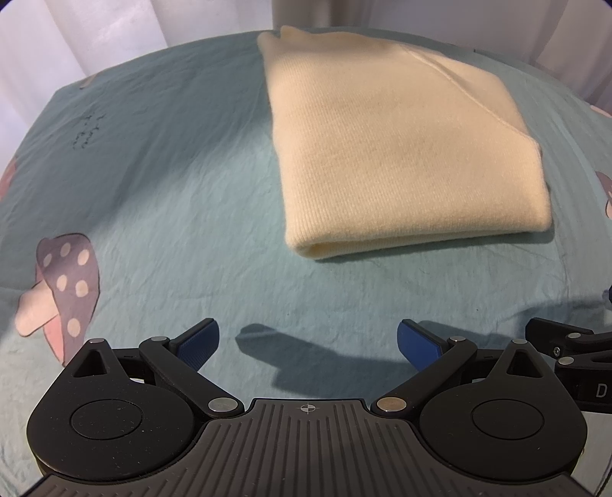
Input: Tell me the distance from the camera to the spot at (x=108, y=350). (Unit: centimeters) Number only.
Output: 7.5
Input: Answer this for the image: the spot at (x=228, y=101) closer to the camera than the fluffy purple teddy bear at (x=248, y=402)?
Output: fluffy purple teddy bear not visible
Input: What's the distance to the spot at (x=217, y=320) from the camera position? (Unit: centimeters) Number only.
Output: 15.5
